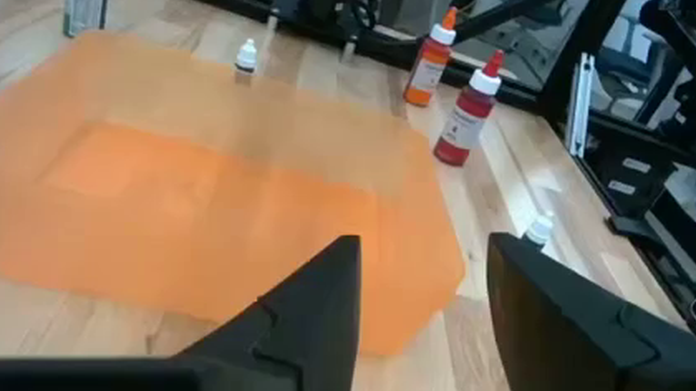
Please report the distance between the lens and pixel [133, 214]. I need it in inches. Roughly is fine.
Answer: Around 10 inches
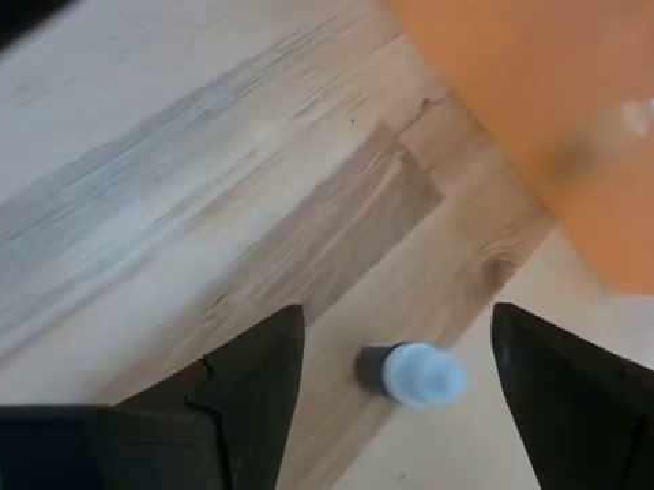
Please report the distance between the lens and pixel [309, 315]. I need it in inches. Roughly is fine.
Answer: Around 6 inches
